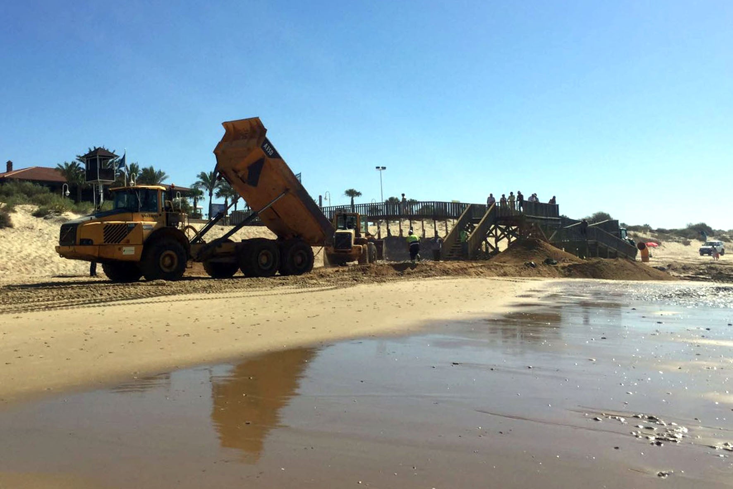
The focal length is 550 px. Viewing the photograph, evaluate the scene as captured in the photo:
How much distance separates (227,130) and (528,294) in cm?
1029

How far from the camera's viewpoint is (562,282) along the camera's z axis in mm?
18938

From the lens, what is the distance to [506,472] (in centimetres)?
322

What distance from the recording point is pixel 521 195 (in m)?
29.5

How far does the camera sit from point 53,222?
91.0 feet

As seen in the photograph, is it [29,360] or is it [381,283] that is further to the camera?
[381,283]

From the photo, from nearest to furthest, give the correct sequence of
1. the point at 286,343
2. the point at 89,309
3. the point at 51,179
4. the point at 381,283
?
the point at 286,343
the point at 89,309
the point at 381,283
the point at 51,179

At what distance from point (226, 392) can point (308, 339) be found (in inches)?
112

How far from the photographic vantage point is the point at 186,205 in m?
22.3

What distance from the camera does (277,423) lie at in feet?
13.5

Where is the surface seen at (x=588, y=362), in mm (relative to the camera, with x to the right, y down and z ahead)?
(2468, 1316, 6164)

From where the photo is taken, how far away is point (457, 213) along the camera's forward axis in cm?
3781

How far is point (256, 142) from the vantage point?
16922 millimetres

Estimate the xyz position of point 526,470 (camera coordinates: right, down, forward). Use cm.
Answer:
(94, 132, 324)

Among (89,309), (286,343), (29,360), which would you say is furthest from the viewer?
(89,309)

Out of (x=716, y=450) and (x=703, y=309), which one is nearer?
(x=716, y=450)

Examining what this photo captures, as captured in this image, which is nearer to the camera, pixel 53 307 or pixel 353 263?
pixel 53 307

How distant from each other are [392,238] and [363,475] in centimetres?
3447

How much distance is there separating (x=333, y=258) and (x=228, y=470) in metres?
19.6

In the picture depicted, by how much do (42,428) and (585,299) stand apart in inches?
469

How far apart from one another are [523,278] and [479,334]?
1228cm

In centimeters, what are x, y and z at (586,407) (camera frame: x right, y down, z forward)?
(178, 132, 448)

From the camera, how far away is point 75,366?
19.3 feet
